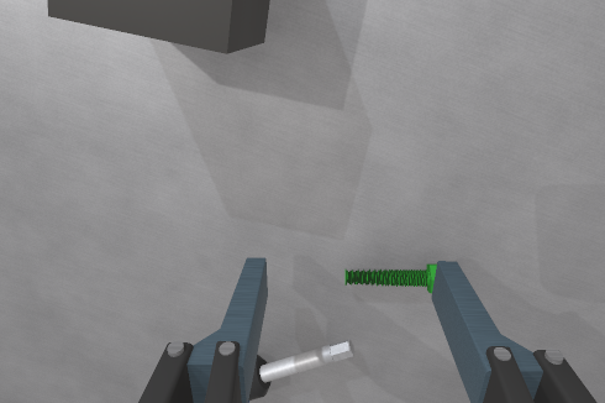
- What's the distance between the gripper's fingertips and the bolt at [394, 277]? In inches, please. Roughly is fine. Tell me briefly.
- The bolt at [394, 277] lies roughly 1 inch from the fingertips.
